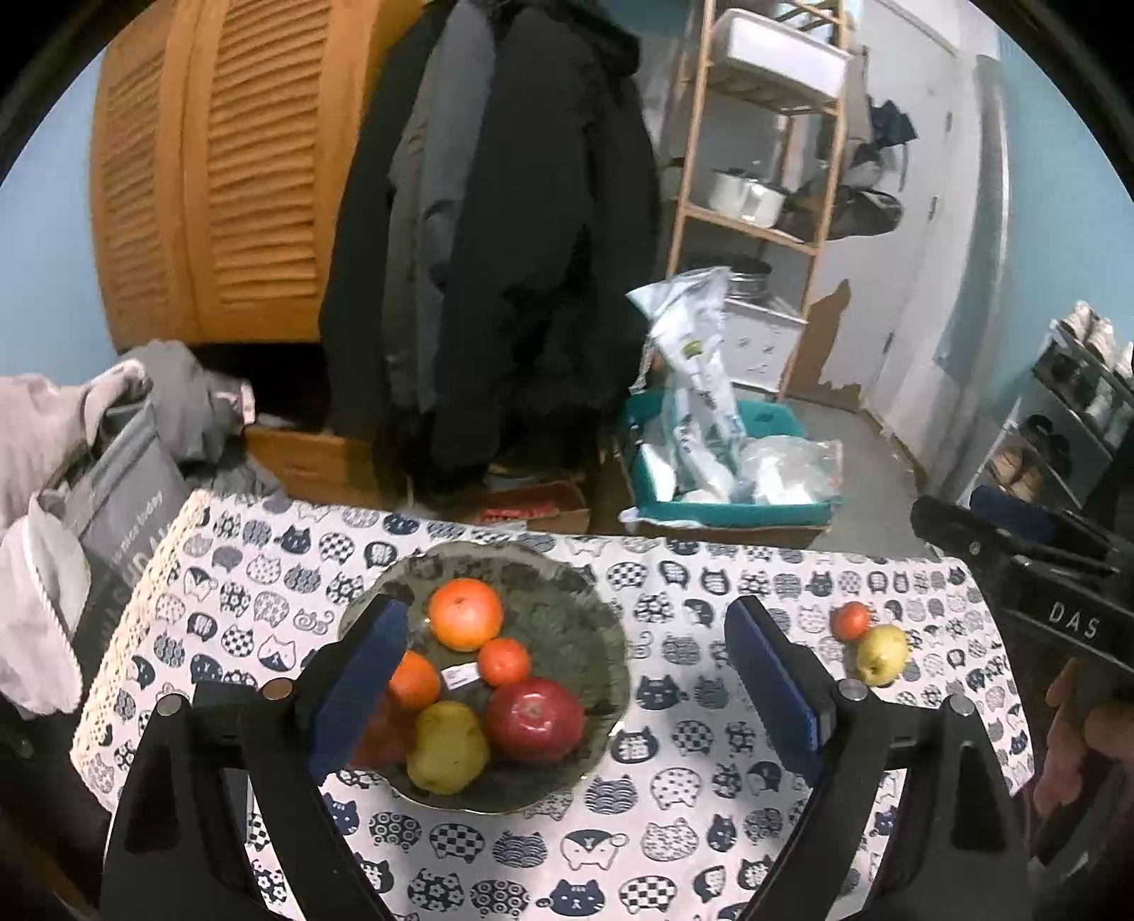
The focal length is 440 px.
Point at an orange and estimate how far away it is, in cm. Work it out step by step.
Location: (466, 612)
Opposite edges: (443, 584), (485, 642)
Apparent span = √((485 - 443)² + (642 - 584)²) = 72 px
Physical span ≈ 6.1 cm
Distance = focal length · physical span / apparent span = 440 · 6.1 / 72 = 37.3 cm
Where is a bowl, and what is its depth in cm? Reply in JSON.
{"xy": [573, 637], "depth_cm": 37.6}
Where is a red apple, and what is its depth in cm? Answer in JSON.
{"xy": [533, 718], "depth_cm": 27.1}
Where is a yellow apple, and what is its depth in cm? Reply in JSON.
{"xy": [884, 650], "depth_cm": 34.0}
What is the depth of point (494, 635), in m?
0.35
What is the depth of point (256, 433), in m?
0.75
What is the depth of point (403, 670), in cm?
29.7
